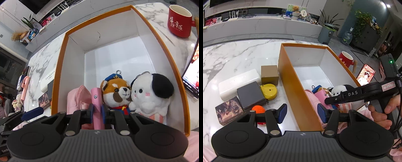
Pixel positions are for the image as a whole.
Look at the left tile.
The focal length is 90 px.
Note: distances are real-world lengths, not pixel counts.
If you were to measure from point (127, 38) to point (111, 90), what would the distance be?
20.3 centimetres

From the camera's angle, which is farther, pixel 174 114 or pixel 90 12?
pixel 90 12

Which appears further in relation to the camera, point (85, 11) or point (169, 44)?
point (85, 11)

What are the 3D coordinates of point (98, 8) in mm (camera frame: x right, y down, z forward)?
(0, -1287, 1221)

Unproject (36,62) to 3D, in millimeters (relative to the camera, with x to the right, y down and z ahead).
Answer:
(-481, -163, 585)

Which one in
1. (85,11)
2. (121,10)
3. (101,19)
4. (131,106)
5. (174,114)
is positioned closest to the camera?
(174,114)

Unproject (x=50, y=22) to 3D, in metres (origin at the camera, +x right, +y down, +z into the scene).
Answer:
(-0.979, -1.241, 1.402)

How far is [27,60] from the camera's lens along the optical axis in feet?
7.10

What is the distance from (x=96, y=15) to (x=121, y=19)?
138.8cm

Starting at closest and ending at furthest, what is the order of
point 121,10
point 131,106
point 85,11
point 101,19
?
point 131,106 → point 121,10 → point 101,19 → point 85,11

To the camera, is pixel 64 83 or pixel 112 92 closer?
pixel 112 92

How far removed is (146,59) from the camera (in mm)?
223

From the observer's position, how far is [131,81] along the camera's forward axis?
8.85 inches

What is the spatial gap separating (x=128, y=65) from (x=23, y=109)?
0.68m

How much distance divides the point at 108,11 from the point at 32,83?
142.8 centimetres

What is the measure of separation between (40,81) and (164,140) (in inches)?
21.44

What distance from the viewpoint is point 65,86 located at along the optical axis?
0.689ft

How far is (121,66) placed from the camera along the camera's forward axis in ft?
0.82

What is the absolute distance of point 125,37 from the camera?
0.904 ft

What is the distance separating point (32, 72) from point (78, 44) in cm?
49.1

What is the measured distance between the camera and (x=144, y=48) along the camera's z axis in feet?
0.77

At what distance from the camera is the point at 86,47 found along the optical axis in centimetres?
31.5

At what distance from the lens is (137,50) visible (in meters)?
0.24
